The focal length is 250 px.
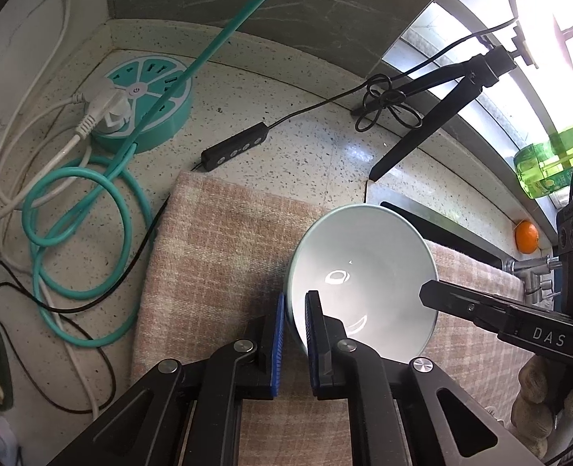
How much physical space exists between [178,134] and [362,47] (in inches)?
8.50

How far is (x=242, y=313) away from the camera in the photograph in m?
0.164

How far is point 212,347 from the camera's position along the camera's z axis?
0.500 feet

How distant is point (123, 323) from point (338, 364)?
180 mm

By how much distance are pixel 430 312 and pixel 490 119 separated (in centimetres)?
40.9

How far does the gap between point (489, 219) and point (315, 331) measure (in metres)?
0.465

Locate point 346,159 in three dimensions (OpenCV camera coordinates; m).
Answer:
(0.068, -0.083, 0.266)

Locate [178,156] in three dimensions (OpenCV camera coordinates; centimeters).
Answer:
(-10.2, -7.2, 20.9)

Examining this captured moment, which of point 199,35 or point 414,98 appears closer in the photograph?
point 199,35

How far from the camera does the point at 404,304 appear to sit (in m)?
0.157

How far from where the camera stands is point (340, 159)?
0.864 ft

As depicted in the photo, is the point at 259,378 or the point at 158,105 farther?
the point at 158,105

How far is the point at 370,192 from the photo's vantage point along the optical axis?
0.264 meters

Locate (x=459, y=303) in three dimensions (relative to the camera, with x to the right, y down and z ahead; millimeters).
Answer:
(107, 44, 121)

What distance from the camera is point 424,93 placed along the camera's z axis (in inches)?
9.22

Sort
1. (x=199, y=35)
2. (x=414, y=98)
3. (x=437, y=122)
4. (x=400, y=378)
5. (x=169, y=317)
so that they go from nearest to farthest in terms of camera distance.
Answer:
(x=400, y=378) < (x=169, y=317) < (x=437, y=122) < (x=199, y=35) < (x=414, y=98)

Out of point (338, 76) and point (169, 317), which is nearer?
point (169, 317)

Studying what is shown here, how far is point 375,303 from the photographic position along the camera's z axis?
0.539ft

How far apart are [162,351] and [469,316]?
20.0 centimetres

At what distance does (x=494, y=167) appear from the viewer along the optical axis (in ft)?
0.983

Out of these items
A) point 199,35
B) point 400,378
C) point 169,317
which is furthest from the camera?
point 199,35

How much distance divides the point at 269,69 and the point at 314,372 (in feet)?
0.990

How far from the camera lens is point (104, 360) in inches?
5.79
